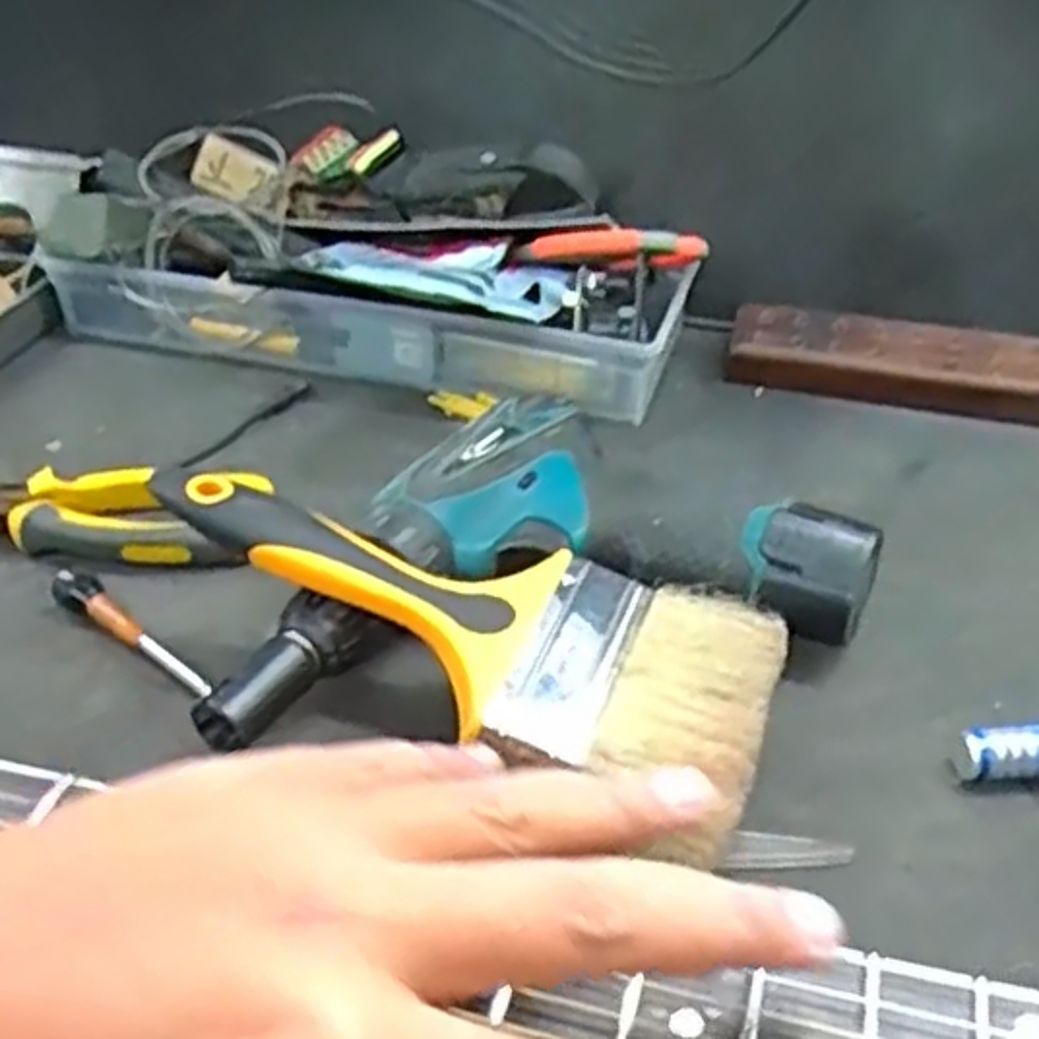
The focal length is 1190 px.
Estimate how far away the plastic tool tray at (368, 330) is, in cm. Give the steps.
Edge pixels: (65, 330), (676, 343)
Physical span ≈ 31.9 cm
Span in pixels = √((676 − 65)² + (343 − 330)²) = 611 px
Distance from the camera = focal length × physical span ÷ span in pixels = 1190 × 31.9 ÷ 611 = 62.1 cm
